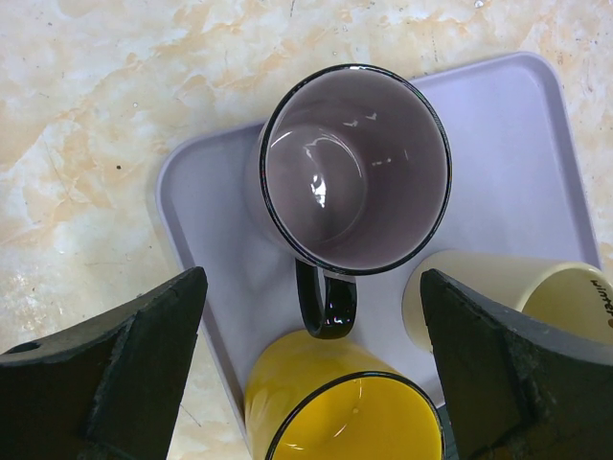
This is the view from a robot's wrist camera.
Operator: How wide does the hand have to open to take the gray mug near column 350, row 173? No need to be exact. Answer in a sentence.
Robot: It's about 84 mm across.
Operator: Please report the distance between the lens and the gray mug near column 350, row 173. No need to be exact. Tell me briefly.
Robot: Approximately 240 mm.
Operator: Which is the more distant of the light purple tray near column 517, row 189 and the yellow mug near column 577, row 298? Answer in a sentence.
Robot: The light purple tray is the more distant one.
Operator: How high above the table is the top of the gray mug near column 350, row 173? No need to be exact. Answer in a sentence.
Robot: It reaches 89 mm.
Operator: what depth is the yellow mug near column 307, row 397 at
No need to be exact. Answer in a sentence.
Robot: It's about 156 mm away.
